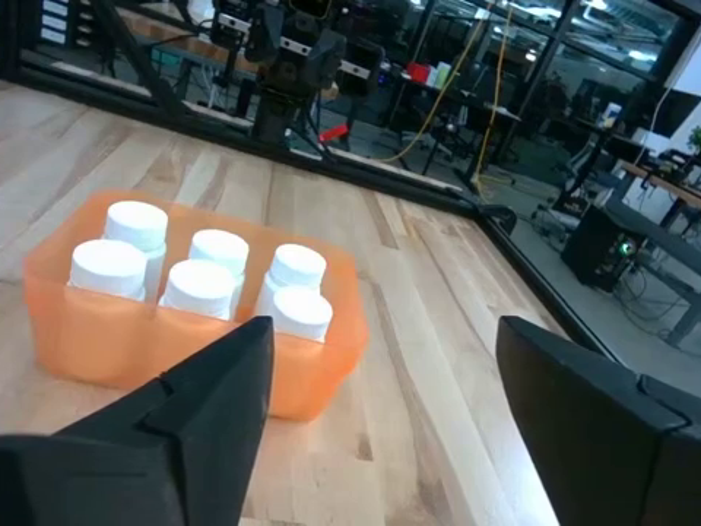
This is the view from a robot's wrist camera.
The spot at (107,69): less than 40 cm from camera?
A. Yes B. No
B
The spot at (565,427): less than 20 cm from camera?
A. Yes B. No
A
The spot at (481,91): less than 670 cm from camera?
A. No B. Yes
B
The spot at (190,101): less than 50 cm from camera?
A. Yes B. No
B
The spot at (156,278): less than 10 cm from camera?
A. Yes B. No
B
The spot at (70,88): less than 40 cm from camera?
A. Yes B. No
B
